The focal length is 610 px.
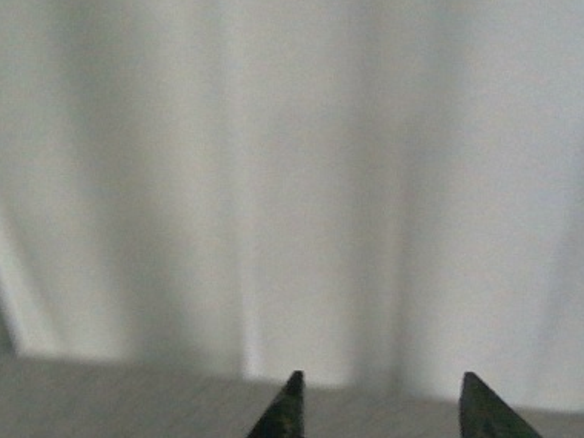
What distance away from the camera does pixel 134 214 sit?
46.2 centimetres

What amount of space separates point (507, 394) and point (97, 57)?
1.223ft

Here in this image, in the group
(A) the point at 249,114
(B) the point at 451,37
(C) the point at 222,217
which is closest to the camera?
(B) the point at 451,37

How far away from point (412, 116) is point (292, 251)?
0.12 metres

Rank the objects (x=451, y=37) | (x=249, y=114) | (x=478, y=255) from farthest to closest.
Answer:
(x=478, y=255)
(x=249, y=114)
(x=451, y=37)

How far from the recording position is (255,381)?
0.49 meters

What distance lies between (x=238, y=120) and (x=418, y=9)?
0.12 metres

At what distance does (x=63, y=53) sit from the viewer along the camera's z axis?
39.0 cm

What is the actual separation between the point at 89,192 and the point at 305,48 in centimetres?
19.9

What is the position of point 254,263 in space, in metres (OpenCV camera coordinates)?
(-0.026, 0.031, 0.424)

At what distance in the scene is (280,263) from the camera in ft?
1.38

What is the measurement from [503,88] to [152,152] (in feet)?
0.79

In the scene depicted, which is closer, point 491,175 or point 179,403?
point 491,175

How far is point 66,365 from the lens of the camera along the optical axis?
0.53 m

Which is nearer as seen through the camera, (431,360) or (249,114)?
(249,114)

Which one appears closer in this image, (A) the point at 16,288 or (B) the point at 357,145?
(B) the point at 357,145

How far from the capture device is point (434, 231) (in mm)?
405

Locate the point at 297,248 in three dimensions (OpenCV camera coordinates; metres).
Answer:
(0.004, 0.020, 0.412)

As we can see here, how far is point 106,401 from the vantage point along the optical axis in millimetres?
489

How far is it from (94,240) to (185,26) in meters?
0.18

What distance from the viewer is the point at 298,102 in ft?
1.16

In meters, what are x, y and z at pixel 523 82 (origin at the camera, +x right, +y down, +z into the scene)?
(0.122, -0.072, 0.322)

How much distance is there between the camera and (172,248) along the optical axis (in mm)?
483
